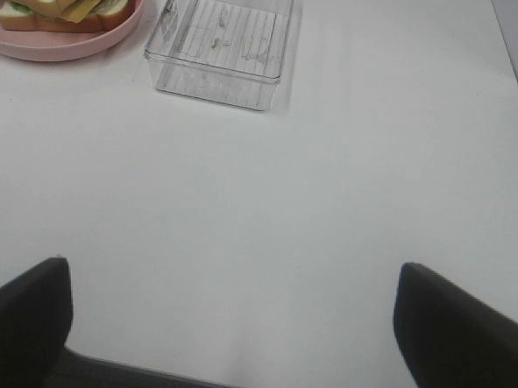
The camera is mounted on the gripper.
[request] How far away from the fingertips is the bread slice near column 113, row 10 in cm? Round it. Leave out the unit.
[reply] 44
